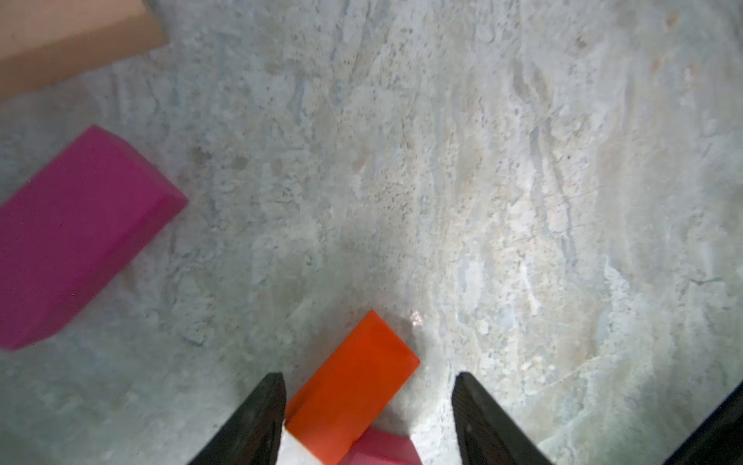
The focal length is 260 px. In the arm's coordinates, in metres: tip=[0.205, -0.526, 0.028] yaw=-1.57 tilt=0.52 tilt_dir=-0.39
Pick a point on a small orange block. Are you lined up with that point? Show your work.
Small orange block: pixel (353, 386)
Going straight down, the gripper lands at: (366, 384)
Error right in the image ≈ -0.005 m
Error up in the image ≈ 0.000 m
Image right, in the arm's axes = (cos(yaw), sin(yaw)) = (cos(-1.57), sin(-1.57)) = (0.001, -1.000)
Image up, in the arm's axes = (-sin(yaw), cos(yaw)) = (1.000, 0.001)
Move = error right × image right + error up × image up = -0.005 × (0.001, -1.000) + 0.000 × (1.000, 0.001) = (0.000, 0.005) m
Target = tip + move = (0.205, -0.526) + (0.000, 0.005) = (0.205, -0.521) m
Distance to move = √(0.000² + 0.005²) = 0.005 m
Lined up (within 0.02 m)? 0.005 < 0.02, so yes
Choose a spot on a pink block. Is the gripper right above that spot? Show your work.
Pink block: pixel (382, 447)
Going straight down, the gripper lands at: (366, 384)
Error right in the image ≈ 0.007 m
Error up in the image ≈ -0.027 m
Image right, in the arm's axes = (cos(yaw), sin(yaw)) = (cos(-1.57), sin(-1.57)) = (0.001, -1.000)
Image up, in the arm's axes = (-sin(yaw), cos(yaw)) = (1.000, 0.001)
Move = error right × image right + error up × image up = 0.007 × (0.001, -1.000) + (-0.027) × (1.000, 0.001) = (-0.027, -0.007) m
Target = tip + move = (0.205, -0.526) + (-0.027, -0.007) = (0.178, -0.533) m
Distance to move = √((-0.027)² + (-0.007)²) = 0.028 m
Lined up (within 0.02 m)? 0.028 ≥ 0.02, so no
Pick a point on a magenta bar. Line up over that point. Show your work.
Magenta bar: pixel (76, 236)
Going straight down, the gripper lands at: (366, 384)
Error right in the image ≈ -0.087 m
Error up in the image ≈ 0.050 m
Image right, in the arm's axes = (cos(yaw), sin(yaw)) = (cos(-1.57), sin(-1.57)) = (0.001, -1.000)
Image up, in the arm's axes = (-sin(yaw), cos(yaw)) = (1.000, 0.001)
Move = error right × image right + error up × image up = -0.087 × (0.001, -1.000) + 0.050 × (1.000, 0.001) = (0.050, 0.087) m
Target = tip + move = (0.205, -0.526) + (0.050, 0.087) = (0.255, -0.439) m
Distance to move = √(0.050² + 0.087²) = 0.100 m
Lined up before moving (within 0.02 m)? 0.100 ≥ 0.02, so no
